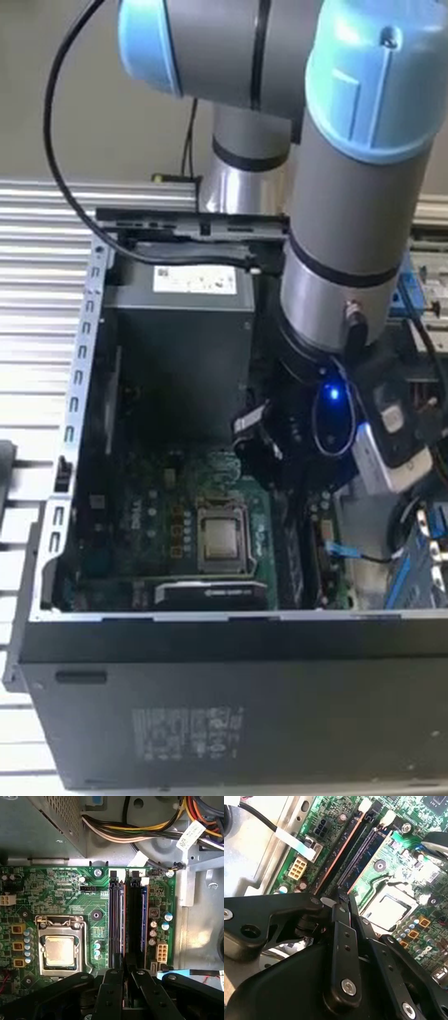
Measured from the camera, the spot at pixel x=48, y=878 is 0.187 m away.
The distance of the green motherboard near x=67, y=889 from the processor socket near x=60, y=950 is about 0.064 m.
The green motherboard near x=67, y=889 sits 0.188 m from the camera.
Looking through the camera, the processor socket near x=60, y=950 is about 0.191 m away.
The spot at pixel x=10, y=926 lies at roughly 0.193 m from the camera.
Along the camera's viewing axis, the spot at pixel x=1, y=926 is 0.193 m out.
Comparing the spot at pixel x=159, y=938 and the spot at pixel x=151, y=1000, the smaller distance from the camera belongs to the spot at pixel x=151, y=1000.
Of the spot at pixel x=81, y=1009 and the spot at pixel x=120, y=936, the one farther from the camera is the spot at pixel x=120, y=936.
